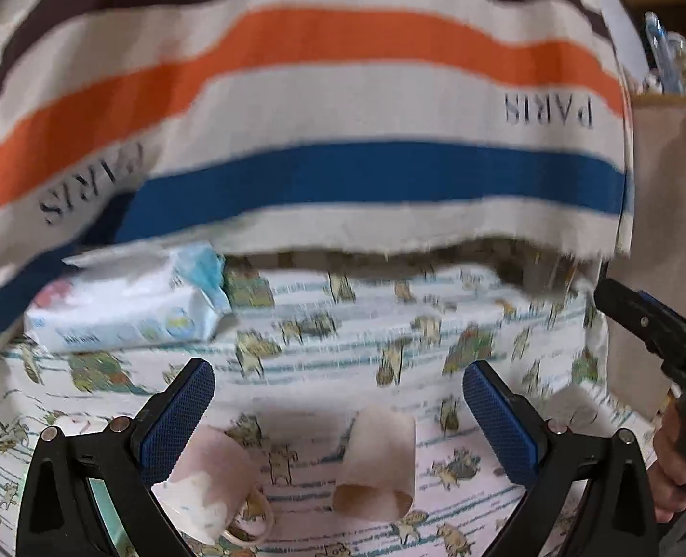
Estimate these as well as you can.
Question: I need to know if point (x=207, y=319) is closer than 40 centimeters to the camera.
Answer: yes

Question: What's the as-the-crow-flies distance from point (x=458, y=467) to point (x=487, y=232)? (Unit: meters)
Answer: 0.277 meters

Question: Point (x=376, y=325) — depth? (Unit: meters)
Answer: 0.280 meters

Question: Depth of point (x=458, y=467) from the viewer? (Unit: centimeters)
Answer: 26.4 centimeters

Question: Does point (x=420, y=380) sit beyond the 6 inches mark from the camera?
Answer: yes

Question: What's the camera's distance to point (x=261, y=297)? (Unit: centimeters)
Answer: 31.9 centimeters

